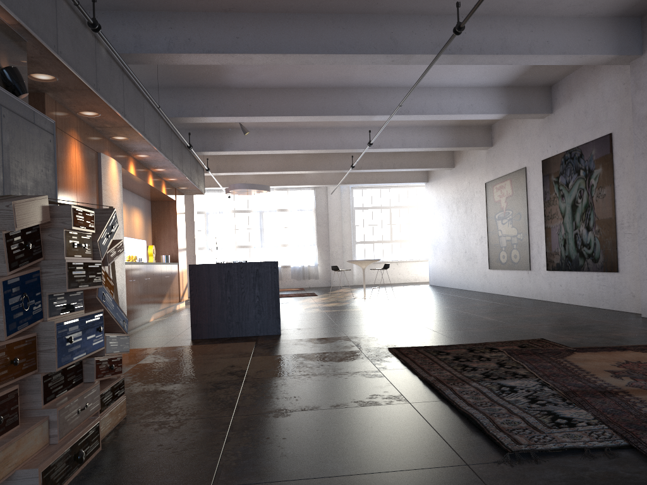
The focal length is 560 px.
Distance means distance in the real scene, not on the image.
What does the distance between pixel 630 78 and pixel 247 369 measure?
677cm

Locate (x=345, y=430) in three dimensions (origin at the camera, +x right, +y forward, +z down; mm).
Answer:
(-10, 3032, 952)

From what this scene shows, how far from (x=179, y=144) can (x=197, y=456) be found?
28.2 ft

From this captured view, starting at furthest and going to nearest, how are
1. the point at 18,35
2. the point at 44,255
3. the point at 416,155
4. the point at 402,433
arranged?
the point at 416,155 → the point at 18,35 → the point at 402,433 → the point at 44,255

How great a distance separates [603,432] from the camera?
2752 mm

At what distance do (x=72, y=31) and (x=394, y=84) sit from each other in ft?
19.1

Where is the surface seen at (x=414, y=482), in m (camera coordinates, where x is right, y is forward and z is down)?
(0.27, 2.28, 0.93)

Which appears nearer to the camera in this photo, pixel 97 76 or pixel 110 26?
pixel 97 76

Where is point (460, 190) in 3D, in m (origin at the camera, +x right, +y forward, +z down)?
(3.15, 15.53, -1.79)

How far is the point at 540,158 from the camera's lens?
1079cm

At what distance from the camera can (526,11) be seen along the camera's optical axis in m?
7.05

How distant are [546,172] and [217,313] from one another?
22.3 feet

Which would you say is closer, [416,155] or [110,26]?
[110,26]

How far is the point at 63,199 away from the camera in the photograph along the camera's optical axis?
19.4 feet

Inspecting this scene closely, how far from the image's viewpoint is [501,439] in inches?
105

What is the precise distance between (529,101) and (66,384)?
946cm

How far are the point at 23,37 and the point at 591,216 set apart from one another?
813 cm

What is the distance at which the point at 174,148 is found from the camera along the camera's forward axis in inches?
386

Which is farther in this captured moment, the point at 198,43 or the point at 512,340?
the point at 198,43

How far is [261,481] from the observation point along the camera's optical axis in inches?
93.1

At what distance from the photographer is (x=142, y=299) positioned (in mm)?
9152

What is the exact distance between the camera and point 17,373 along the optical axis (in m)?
2.28

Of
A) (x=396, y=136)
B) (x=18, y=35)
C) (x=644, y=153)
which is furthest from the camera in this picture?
(x=396, y=136)
